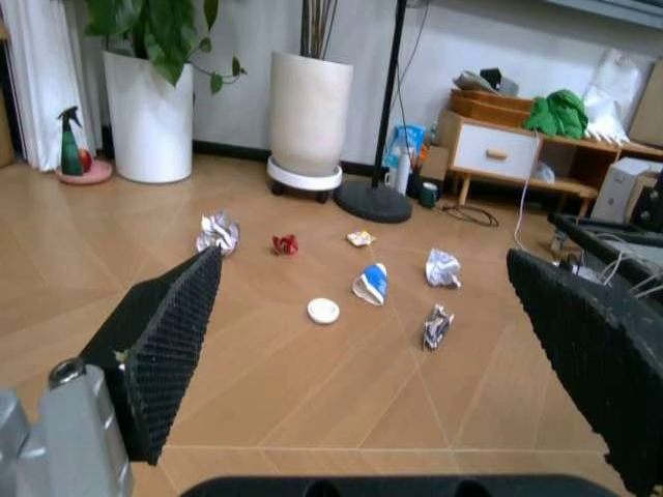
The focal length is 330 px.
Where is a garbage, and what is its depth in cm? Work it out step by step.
Pixel: (442, 266)
Edge pixels: (426, 267), (459, 268)
Span in the image = sqrt((459 - 426)^2 + (268 - 267)^2) = 33 px
True span ≈ 11.9 cm
Depth = focal length * true span / span in the image = 330 * 11.9 / 33 = 119.0 cm
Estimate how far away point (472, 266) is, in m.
1.395
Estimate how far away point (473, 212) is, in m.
1.943
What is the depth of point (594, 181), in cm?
205.7
